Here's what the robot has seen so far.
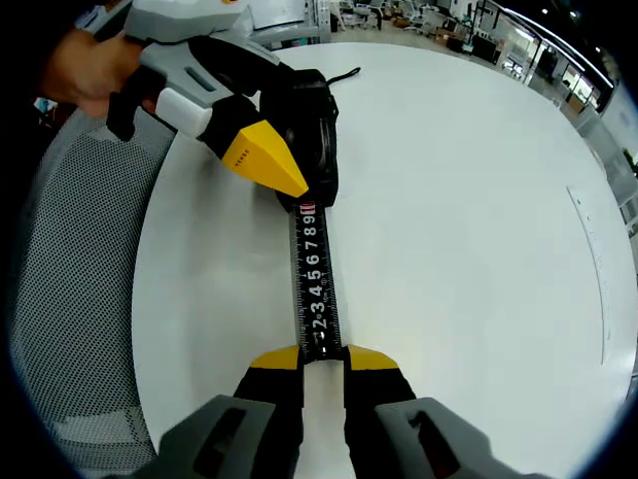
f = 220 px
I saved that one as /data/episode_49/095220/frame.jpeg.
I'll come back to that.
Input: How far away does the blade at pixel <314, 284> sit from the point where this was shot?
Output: 12.7 centimeters
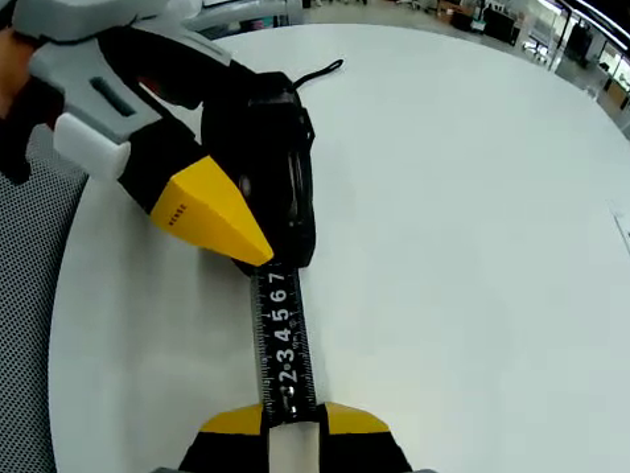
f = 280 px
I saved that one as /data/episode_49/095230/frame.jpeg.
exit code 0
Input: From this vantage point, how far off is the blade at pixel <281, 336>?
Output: 12.0 centimeters
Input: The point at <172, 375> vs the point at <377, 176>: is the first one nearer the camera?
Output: yes
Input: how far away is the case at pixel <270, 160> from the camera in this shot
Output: 10.6 centimeters
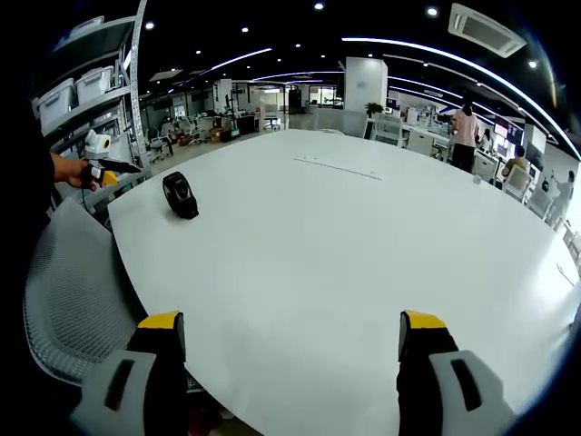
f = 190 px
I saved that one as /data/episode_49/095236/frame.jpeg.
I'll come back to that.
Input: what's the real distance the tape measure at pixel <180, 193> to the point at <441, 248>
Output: 51.3 centimeters
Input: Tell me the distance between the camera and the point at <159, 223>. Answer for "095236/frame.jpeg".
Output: 34.4 centimeters
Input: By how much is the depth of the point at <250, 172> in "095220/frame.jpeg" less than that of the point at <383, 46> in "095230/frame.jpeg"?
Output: 21.8 centimeters
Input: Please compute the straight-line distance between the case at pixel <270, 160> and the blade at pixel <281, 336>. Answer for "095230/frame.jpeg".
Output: 7.7 centimeters
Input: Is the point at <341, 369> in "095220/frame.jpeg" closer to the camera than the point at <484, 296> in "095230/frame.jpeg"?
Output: yes
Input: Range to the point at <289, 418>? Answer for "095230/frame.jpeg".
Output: 10.2 centimeters
